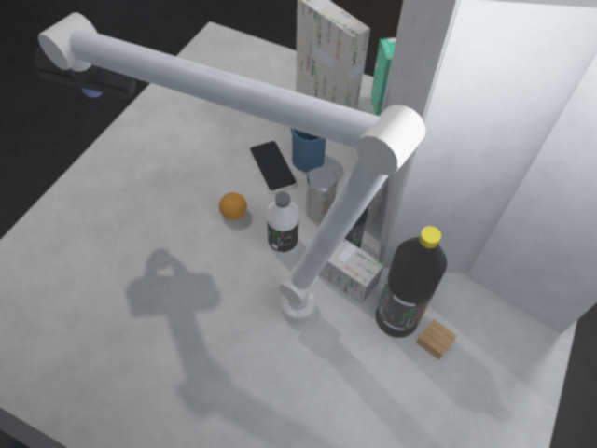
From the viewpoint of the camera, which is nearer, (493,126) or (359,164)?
(359,164)

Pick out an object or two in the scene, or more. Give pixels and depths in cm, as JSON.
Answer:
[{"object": "bottle", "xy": [410, 284], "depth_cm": 89.0}]

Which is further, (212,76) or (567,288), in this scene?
(567,288)

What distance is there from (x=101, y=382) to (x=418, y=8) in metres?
0.88

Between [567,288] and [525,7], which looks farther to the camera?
[567,288]

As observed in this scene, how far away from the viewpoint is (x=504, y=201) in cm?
93.7

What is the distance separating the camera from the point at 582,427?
5.138 ft

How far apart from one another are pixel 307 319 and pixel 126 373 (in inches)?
14.15

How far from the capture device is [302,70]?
133.8cm

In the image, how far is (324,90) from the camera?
1312 mm

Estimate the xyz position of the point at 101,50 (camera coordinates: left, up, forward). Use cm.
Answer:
(25.5, 22.4, 69.8)

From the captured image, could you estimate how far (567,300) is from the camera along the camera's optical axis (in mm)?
999

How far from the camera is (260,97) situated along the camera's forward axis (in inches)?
24.48

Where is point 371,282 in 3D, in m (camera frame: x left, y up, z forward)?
(-0.144, -0.115, 1.064)

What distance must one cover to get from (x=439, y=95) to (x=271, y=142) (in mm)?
646

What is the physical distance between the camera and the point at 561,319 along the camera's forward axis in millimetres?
1048

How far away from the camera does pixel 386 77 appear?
130.3 cm

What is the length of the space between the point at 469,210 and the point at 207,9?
2089 millimetres
